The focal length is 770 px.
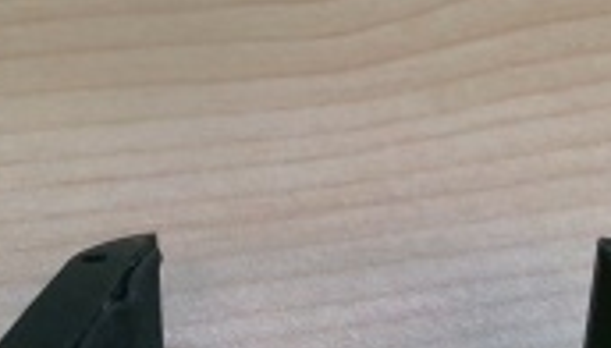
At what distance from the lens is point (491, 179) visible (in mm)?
131

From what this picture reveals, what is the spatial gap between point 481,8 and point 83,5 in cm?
7.7

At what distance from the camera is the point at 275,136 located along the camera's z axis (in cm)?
13.4

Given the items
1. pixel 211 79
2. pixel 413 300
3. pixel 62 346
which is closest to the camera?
pixel 62 346

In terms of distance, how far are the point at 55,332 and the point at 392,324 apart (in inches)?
2.27

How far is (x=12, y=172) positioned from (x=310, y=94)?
0.05 meters

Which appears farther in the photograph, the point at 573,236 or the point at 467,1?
the point at 467,1

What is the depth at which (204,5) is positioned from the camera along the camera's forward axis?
0.15m

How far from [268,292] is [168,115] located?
0.04 m

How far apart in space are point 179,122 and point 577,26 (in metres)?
0.08

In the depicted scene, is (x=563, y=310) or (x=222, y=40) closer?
(x=563, y=310)

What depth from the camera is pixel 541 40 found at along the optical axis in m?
0.15

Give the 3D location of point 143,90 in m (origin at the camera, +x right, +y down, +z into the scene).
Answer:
(-0.029, -0.014, 0.138)

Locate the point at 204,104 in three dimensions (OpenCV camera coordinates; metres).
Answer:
(-0.018, -0.012, 0.137)

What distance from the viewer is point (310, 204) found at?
12.7 centimetres

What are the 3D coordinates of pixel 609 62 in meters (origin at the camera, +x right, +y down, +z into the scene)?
(0.058, -0.021, 0.149)

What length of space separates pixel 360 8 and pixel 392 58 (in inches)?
0.55

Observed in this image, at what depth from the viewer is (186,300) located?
11.6 cm

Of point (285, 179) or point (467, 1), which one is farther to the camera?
point (467, 1)

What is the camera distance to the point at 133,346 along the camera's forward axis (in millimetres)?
82

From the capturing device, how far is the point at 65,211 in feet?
0.40

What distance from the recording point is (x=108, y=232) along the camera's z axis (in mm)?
121

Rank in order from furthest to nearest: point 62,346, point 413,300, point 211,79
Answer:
point 211,79, point 413,300, point 62,346
